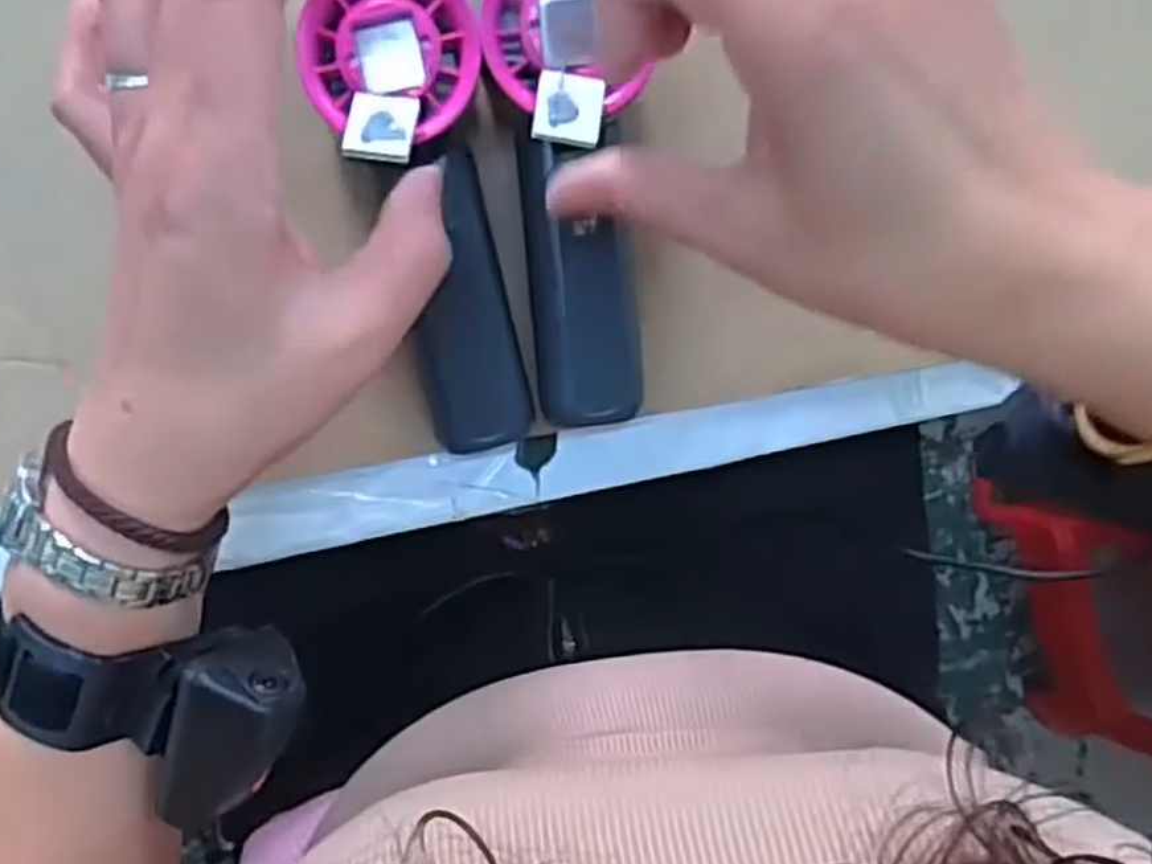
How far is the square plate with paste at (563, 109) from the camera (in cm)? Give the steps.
Edge pixels: (576, 74), (564, 146)
Physical size ~ 2.3 cm
Apparent size = sqrt((576 - 564)**2 + (146 - 74)**2) = 73 px
Focal length ~ 980 px
Depth = focal length * physical size / apparent size = 980 * 2.3 / 73 = 30.9 cm
